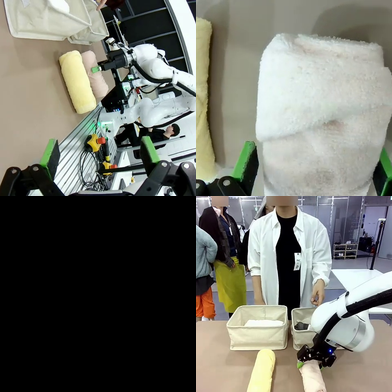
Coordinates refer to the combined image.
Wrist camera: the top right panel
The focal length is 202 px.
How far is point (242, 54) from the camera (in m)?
0.186
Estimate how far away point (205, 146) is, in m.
0.222
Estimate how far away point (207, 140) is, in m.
0.228
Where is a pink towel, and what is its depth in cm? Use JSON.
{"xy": [325, 96], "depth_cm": 8.6}
